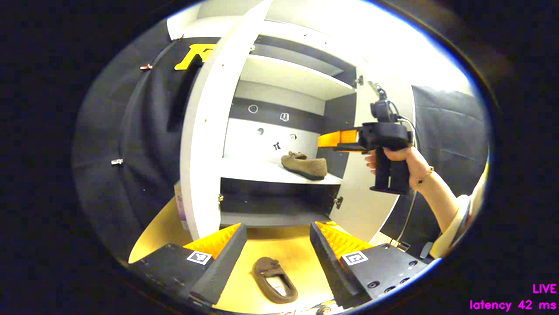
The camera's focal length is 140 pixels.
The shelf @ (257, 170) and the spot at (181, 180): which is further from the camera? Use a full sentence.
Checking the shelf @ (257, 170) against the spot at (181, 180), the farther from the camera turns out to be the shelf @ (257, 170).
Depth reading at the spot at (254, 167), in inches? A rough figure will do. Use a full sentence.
The distance from the camera to the spot at (254, 167) is 21 inches.
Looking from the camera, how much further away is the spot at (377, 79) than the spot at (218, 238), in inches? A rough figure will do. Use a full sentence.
The depth of the spot at (377, 79) minus the depth of the spot at (218, 238) comes out to 10 inches.
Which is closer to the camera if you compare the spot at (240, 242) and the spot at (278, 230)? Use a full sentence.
Between the spot at (240, 242) and the spot at (278, 230), the one closer to the camera is the spot at (240, 242).
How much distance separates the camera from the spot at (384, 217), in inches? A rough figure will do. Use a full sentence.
The picture puts the spot at (384, 217) at a depth of 12 inches.
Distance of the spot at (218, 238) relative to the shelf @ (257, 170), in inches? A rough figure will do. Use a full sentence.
A straight line from the shelf @ (257, 170) to the spot at (218, 238) would be 15 inches long.
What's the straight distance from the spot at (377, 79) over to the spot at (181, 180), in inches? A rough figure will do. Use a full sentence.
The distance from the spot at (377, 79) to the spot at (181, 180) is 26 inches.
